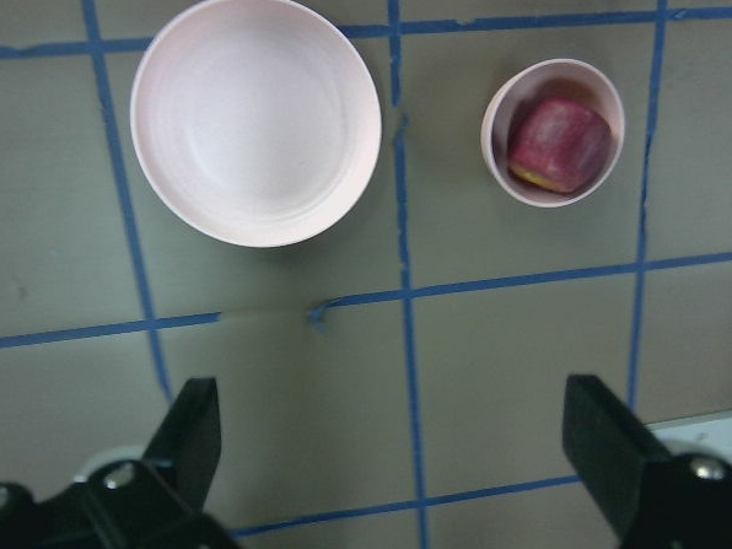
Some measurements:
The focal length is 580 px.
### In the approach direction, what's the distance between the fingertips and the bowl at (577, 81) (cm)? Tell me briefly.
Estimated 36.4 cm.

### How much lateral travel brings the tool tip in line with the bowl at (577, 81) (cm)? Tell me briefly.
17.5 cm to the right or so.

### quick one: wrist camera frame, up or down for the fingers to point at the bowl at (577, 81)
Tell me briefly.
I'd say up.

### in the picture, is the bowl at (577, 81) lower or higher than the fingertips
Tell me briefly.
In the picture, the bowl at (577, 81) appears higher than the fingertips.

